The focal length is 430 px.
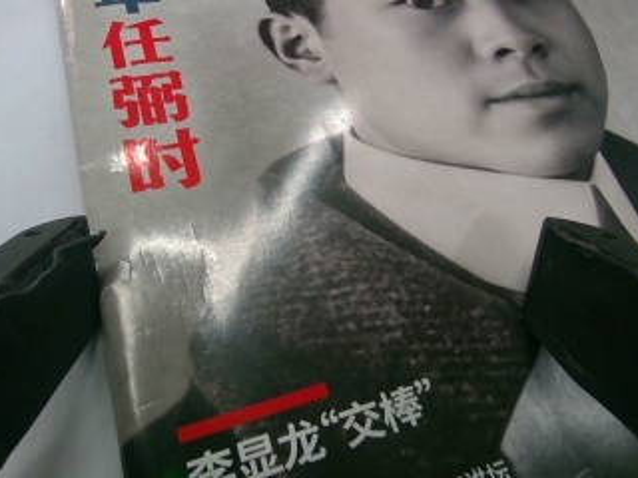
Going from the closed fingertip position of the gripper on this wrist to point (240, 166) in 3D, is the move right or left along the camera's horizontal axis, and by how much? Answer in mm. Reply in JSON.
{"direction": "left", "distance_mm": 19}

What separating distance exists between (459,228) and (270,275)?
0.04 metres

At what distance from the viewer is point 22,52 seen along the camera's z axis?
4.59 inches

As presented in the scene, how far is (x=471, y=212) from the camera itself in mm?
102

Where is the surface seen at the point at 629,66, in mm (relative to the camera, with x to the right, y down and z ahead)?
(88, -49, 130)

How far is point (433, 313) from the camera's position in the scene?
0.09 m

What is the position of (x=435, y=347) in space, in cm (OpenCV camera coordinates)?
(2.4, 2.2, 9.0)

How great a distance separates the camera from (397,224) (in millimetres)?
98

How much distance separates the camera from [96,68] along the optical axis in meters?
0.10

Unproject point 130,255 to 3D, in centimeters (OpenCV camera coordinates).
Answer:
(-3.9, 0.3, 8.6)

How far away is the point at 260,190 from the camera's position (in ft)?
0.32

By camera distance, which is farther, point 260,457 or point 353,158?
point 353,158

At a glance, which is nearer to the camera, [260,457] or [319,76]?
[260,457]

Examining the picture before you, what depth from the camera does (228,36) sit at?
0.11 meters

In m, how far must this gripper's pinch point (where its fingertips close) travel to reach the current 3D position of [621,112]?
0.09

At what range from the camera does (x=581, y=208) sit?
0.11m

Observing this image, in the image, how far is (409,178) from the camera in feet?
0.34

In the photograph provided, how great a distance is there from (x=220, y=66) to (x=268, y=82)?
1.2 centimetres

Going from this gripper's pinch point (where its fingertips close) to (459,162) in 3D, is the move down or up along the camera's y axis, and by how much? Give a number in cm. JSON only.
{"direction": "up", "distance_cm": 2.0}

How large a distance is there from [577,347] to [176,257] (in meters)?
0.08

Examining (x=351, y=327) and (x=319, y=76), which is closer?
(x=351, y=327)

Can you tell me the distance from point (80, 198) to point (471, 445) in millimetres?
95

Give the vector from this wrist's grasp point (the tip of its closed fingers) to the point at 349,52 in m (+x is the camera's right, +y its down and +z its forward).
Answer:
(0.007, -0.051, 0.002)

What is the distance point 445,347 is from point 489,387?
0.037 ft

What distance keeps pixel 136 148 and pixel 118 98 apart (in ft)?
0.05
